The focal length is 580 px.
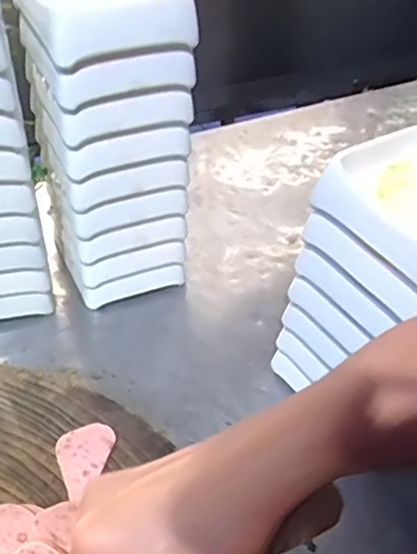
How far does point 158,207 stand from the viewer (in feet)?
2.036

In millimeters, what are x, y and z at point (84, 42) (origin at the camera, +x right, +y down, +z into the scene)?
(-103, -188, 498)

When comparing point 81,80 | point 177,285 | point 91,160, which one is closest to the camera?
point 81,80

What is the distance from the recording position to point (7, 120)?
50.9 centimetres

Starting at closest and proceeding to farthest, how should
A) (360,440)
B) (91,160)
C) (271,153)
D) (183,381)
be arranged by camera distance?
(360,440), (91,160), (183,381), (271,153)

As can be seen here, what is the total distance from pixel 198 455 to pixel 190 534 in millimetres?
34

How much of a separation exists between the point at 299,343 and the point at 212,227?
26.6 cm

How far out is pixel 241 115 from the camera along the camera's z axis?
52.63 inches

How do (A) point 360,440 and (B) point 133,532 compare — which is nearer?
(B) point 133,532

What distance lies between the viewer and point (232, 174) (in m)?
0.918

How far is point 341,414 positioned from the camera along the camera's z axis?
25.5cm

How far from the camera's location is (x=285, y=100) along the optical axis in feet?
4.163

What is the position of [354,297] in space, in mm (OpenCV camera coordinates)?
(118, 19, 489)

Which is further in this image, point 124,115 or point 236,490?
point 124,115

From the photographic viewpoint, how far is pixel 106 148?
553mm

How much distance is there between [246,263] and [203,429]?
252 millimetres

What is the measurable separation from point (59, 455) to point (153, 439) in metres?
0.073

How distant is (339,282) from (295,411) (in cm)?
25.4

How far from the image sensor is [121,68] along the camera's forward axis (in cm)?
51.0

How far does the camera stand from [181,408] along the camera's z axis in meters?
0.591

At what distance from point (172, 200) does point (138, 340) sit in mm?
154

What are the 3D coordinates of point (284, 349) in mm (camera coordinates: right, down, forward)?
(77, 76, 602)

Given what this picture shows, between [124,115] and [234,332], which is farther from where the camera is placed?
[234,332]
